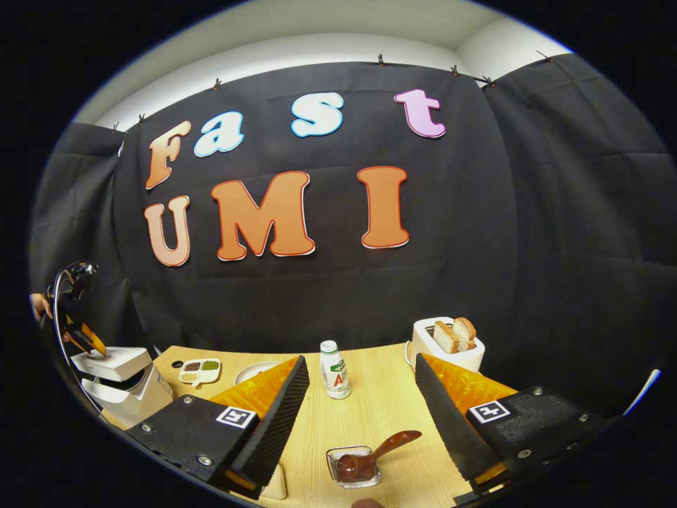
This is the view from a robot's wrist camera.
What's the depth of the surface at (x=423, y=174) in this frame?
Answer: 72cm
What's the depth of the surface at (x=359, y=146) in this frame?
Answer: 71cm
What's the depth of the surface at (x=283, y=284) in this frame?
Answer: 78cm
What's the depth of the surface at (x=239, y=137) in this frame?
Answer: 70cm
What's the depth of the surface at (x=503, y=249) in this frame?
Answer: 73cm
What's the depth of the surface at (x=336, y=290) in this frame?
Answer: 78cm
